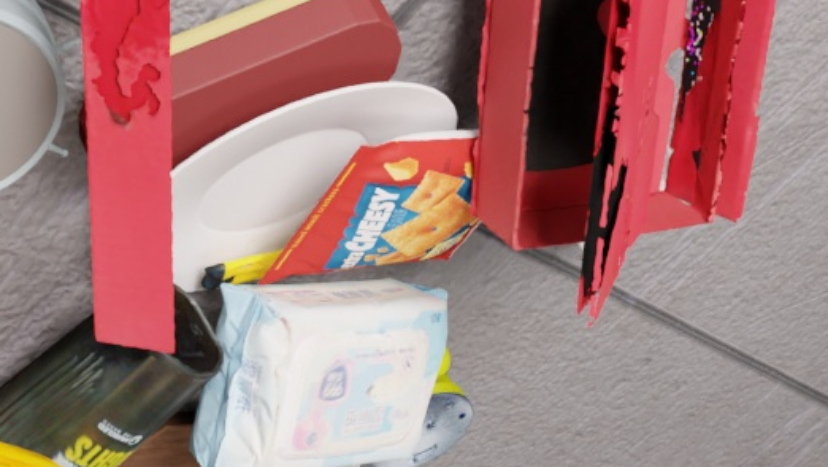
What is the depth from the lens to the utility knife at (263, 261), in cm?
90.5
